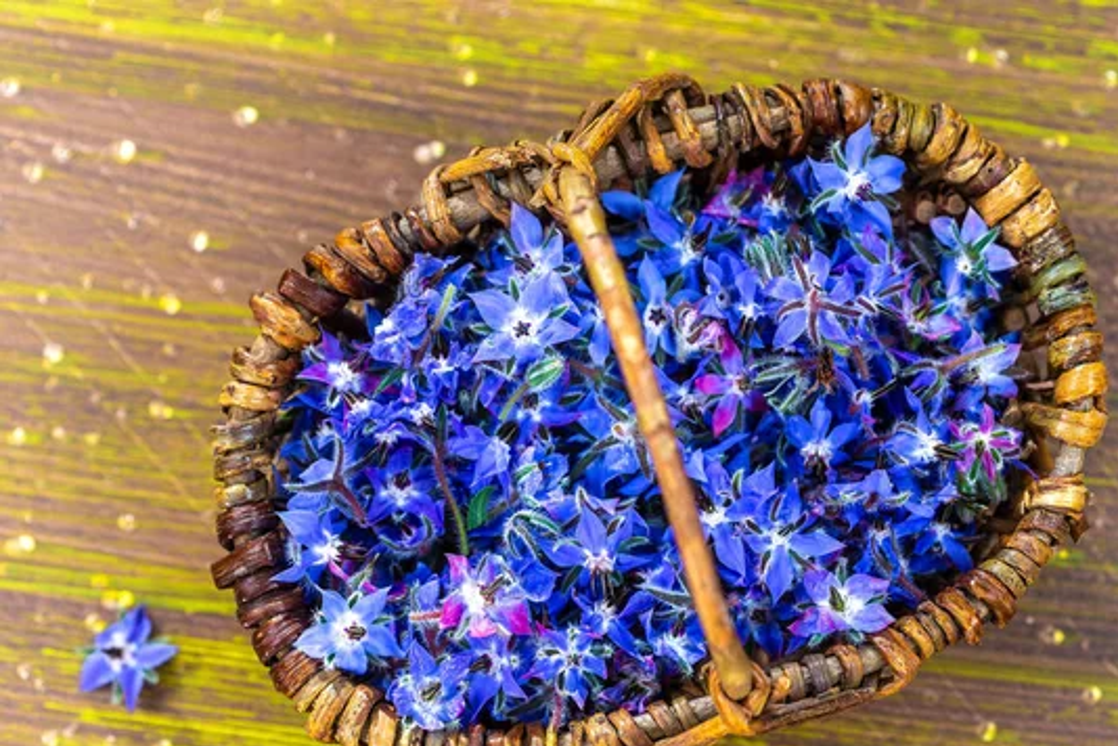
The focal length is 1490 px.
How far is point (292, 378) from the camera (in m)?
0.369
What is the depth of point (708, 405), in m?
0.360
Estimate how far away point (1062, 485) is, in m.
0.366
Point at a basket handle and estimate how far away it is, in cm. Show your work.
Pixel: (658, 434)
Edge pixels: (570, 166), (754, 711)
Apparent size = sqrt((754 - 570)**2 + (711 - 166)**2) = 575 px
True size ~ 12.3 cm
Depth = focal length * true size / apparent size = 1490 * 12.3 / 575 = 31.9 cm
